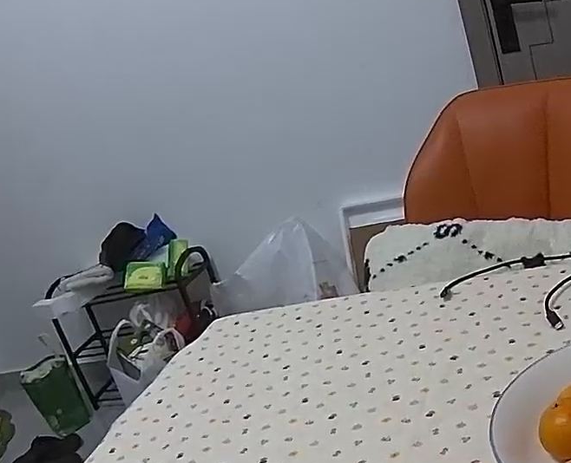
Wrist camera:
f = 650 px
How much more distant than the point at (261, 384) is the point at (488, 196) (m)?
The gap is 0.45 m.
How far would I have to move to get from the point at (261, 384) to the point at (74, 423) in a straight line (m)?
That's roughly 1.92 m.
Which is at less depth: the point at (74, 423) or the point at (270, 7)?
The point at (270, 7) is closer to the camera.
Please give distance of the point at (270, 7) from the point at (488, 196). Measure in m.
1.11 m or so.
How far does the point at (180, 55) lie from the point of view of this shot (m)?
About 2.06 m.
